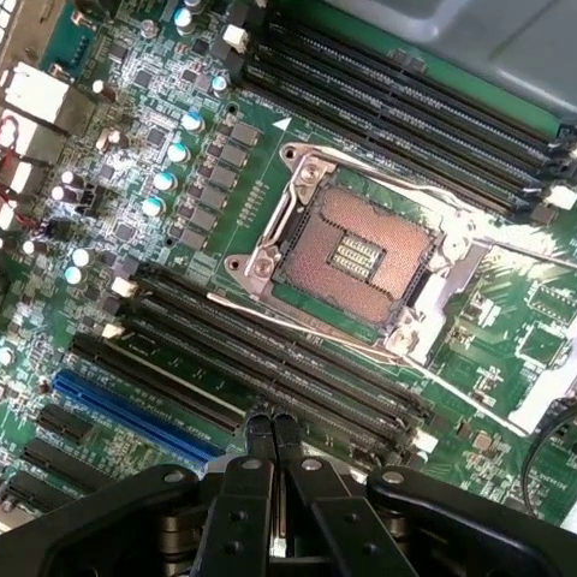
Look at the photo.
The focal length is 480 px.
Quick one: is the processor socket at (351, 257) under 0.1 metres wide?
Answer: Yes
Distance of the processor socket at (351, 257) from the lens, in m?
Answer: 0.213 metres.
